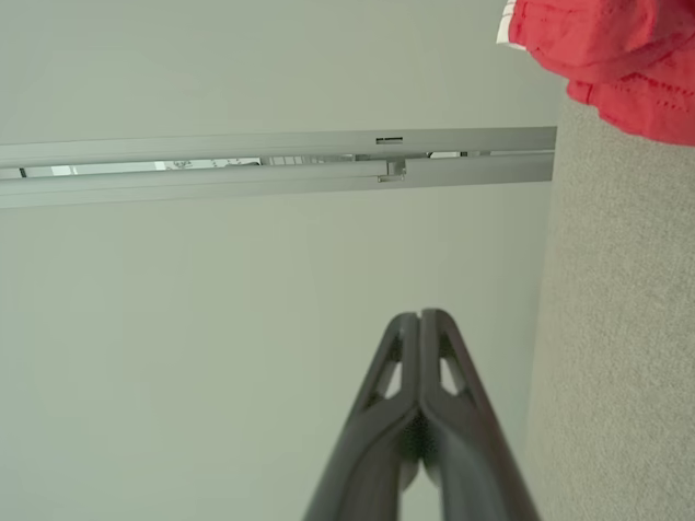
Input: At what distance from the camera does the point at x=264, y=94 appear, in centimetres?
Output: 65.6 cm.
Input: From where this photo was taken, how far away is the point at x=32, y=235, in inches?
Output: 28.3 in.
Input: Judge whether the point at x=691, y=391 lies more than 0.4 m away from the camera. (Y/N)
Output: N.
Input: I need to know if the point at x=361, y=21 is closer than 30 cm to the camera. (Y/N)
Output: N.
